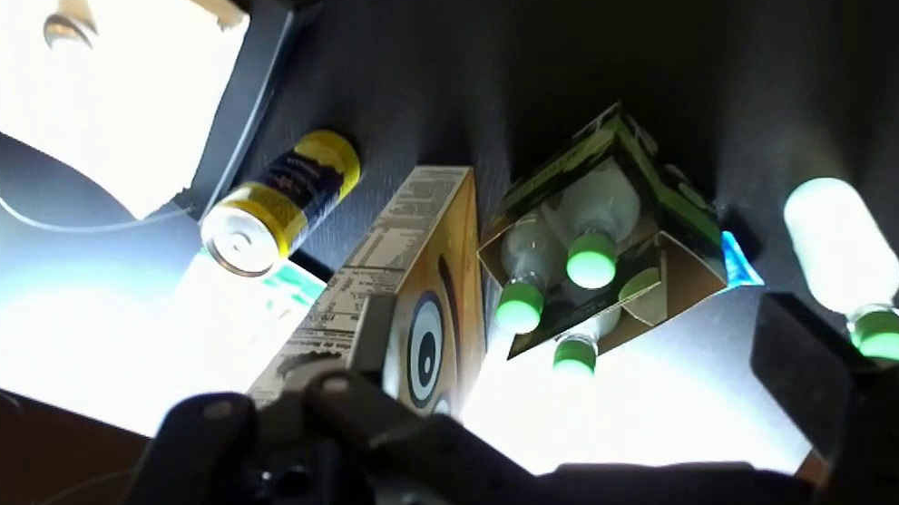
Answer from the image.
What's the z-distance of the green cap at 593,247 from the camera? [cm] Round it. About 35 cm
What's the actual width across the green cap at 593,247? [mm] About 24 mm
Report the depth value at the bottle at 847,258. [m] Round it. About 0.38 m
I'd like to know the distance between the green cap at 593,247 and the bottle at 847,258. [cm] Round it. About 16 cm
